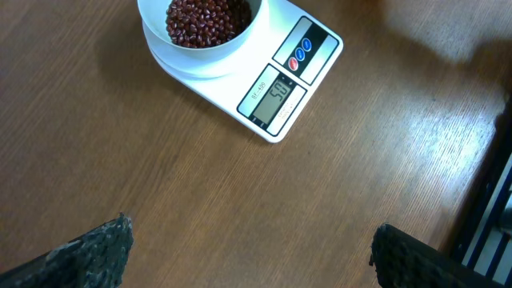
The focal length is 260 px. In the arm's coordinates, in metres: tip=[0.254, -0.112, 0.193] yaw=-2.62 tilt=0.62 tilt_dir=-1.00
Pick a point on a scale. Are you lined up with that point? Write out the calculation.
Scale: at (260, 82)
Going straight down, the gripper lands at: (261, 203)
Error right in the image ≈ -0.001 m
Error up in the image ≈ 0.135 m
Image right, in the arm's axes = (cos(yaw), sin(yaw)) = (cos(-2.62), sin(-2.62)) = (-0.867, -0.498)
Image up, in the arm's axes = (-sin(yaw), cos(yaw)) = (0.498, -0.867)
Move = error right × image right + error up × image up = -0.001 × (-0.867, -0.498) + 0.135 × (0.498, -0.867) = (0.068, -0.117) m
Goal = tip + move = (0.254, -0.112) + (0.068, -0.117) = (0.322, -0.229) m
Distance to move = √(0.068² + (-0.117)²) = 0.135 m
Lined up (within 0.02 m)? 0.135 ≥ 0.02, so no
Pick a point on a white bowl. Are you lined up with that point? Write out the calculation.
White bowl: at (154, 22)
Going straight down, the gripper lands at: (261, 203)
Error right in the image ≈ -0.107 m
Error up in the image ≈ 0.179 m
Image right, in the arm's axes = (cos(yaw), sin(yaw)) = (cos(-2.62), sin(-2.62)) = (-0.867, -0.498)
Image up, in the arm's axes = (-sin(yaw), cos(yaw)) = (0.498, -0.867)
Move = error right × image right + error up × image up = -0.107 × (-0.867, -0.498) + 0.179 × (0.498, -0.867) = (0.182, -0.102) m
Goal = tip + move = (0.254, -0.112) + (0.182, -0.102) = (0.436, -0.214) m
Distance to move = √(0.182² + (-0.102)²) = 0.209 m
Lined up (within 0.02 m)? 0.209 ≥ 0.02, so no
